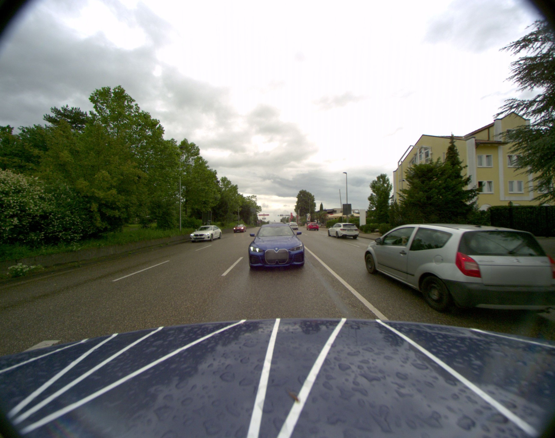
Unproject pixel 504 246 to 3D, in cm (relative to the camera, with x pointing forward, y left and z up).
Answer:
(242, -280, -32)

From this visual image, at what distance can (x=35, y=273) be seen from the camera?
22.1 ft

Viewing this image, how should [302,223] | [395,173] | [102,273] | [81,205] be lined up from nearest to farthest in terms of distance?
[102,273] → [81,205] → [395,173] → [302,223]

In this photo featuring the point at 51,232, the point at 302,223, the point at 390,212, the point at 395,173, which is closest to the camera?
the point at 51,232

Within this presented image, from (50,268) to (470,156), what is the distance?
3640 centimetres

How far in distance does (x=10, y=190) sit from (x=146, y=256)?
5.49 m

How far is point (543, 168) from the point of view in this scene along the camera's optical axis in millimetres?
8394

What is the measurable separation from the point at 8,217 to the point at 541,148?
19322 mm

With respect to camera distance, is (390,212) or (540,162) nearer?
(540,162)

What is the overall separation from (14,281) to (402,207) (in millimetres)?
21213

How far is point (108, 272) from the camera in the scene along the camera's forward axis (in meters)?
7.36

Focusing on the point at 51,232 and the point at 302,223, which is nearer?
the point at 51,232

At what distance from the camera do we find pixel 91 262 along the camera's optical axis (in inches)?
349

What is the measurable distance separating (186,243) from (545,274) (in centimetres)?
1946

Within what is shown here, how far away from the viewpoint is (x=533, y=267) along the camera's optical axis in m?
2.08

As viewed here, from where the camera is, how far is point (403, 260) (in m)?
4.02

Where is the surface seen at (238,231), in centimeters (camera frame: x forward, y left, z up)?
(3258, 667, -180)

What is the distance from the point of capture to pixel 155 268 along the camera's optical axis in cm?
778

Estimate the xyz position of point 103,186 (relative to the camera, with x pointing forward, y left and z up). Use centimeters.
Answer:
(1119, 1007, 198)

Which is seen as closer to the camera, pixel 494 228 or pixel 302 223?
pixel 494 228

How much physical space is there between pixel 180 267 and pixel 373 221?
41.4 m

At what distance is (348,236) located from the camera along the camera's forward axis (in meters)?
16.1

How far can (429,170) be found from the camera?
46.5 feet
